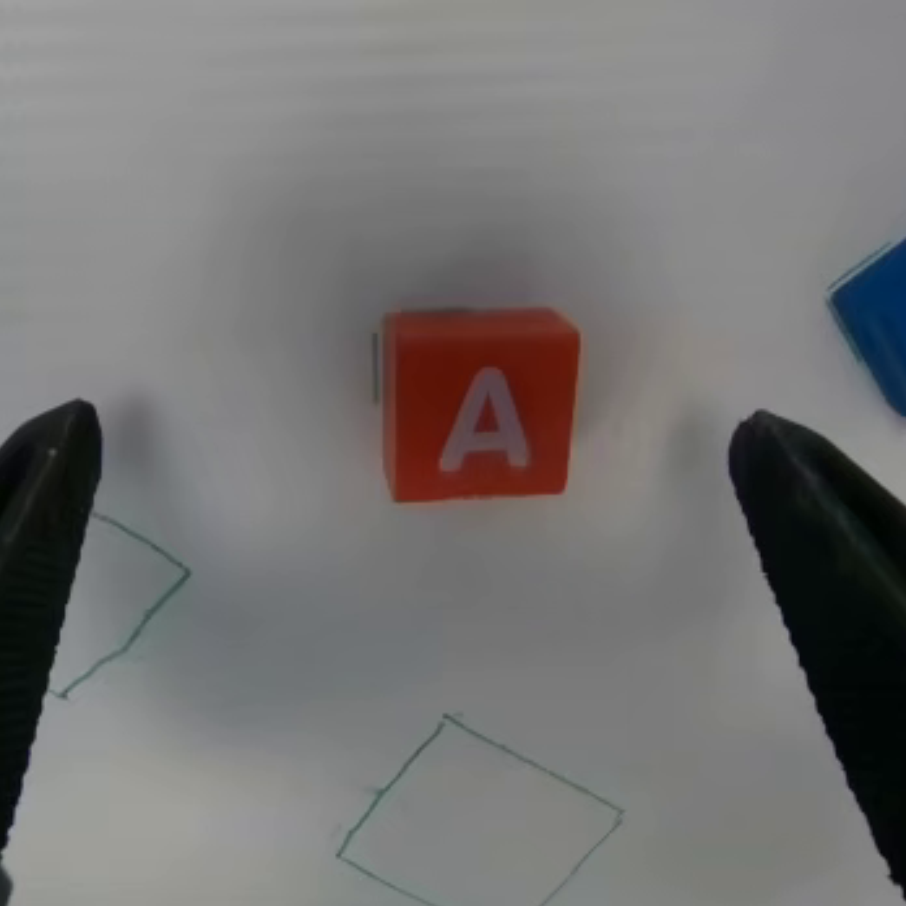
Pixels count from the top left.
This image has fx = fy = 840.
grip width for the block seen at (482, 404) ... 3.1 centimetres
